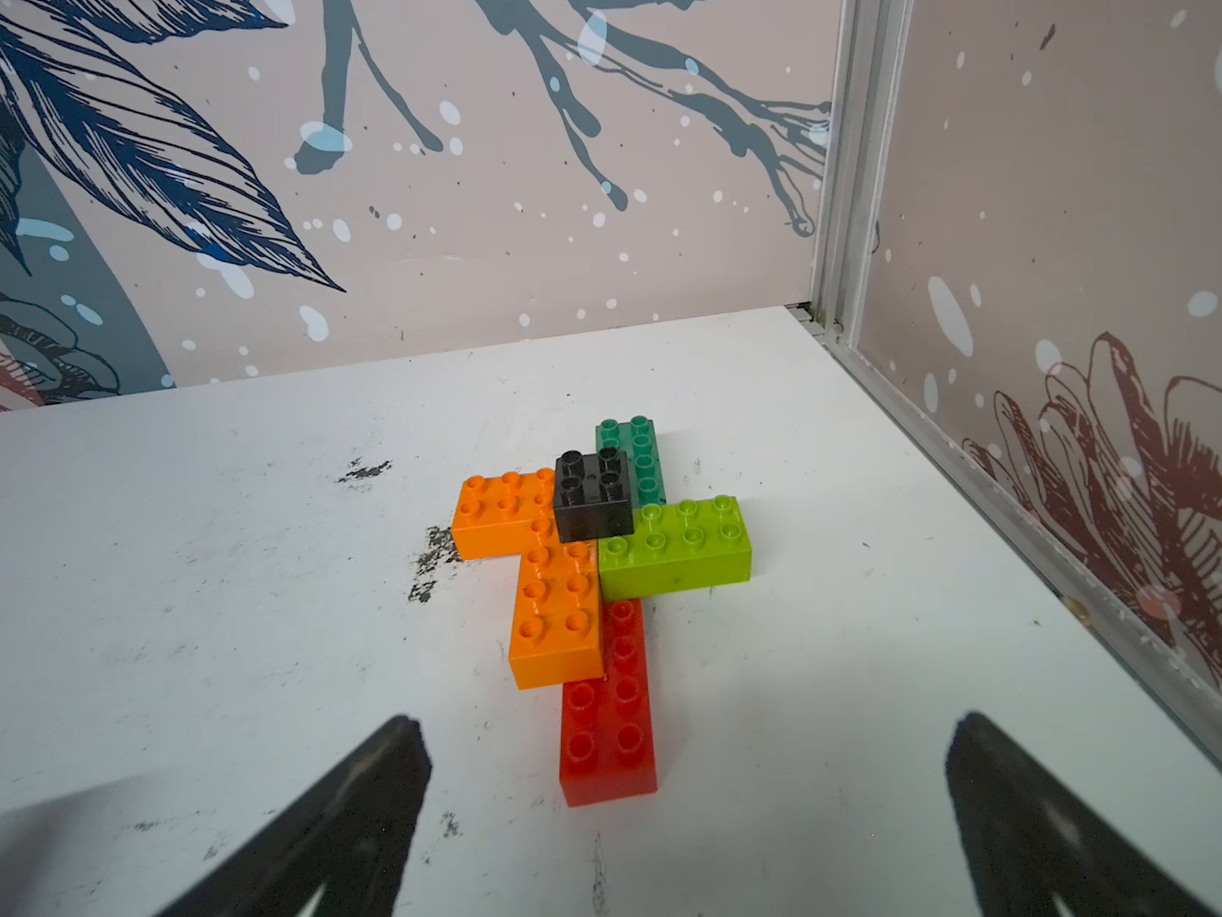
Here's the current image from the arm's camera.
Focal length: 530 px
Whats the length of the lime brick at (x=677, y=549)
(in m)
Answer: 0.062
the depth at the black square, in m?
Answer: 0.223
Using depth, how far is the lime brick at (x=677, y=549) from the red brick at (x=606, y=726), in m?
Answer: 0.068
Which is closest to the camera between the lime brick at (x=677, y=549) and the red brick at (x=606, y=726)?
Answer: red brick
